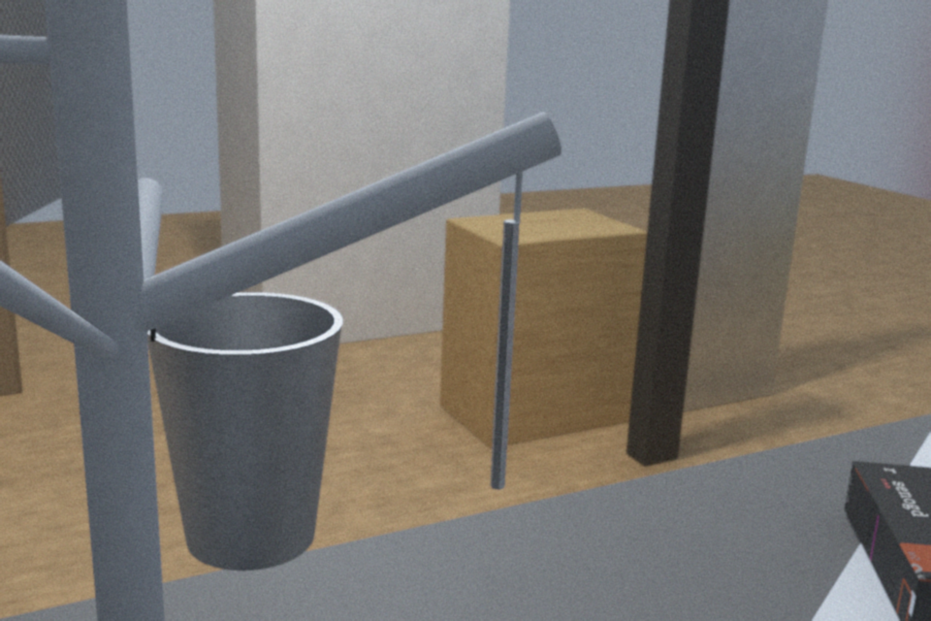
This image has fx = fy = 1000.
1. Pick the nearer of the point at 223,118 and the point at 326,330.
The point at 326,330
2. At what distance from the camera does the cup @ 247,423 appear?
37.1 centimetres
3. Which of the point at 135,439 and the point at 185,336 is at the greater distance from the camera?
The point at 185,336
4. Depth of the point at 709,355 from the viewer?
268.0 centimetres
5. Compute the norm of the vector from the cup @ 247,423 to the point at 156,404.
236.8 centimetres
6. Does the point at 156,404 or the point at 265,389 sit farther from the camera?
The point at 156,404
7. Could you tell me how far apart the point at 223,118 and the point at 185,336 really are?
286.2 centimetres
